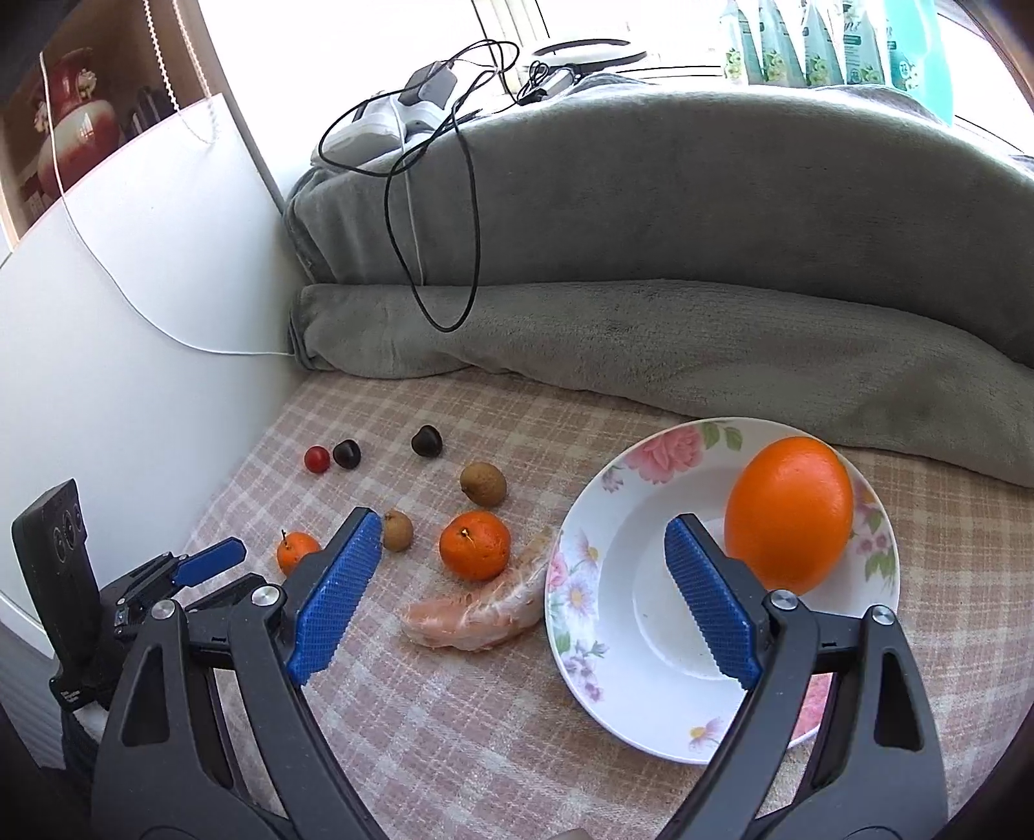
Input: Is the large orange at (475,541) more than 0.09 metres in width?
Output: no
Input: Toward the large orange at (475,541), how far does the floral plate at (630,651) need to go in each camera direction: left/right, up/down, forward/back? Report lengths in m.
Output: 0.075 metres left, 0.042 metres up and 0.049 metres forward
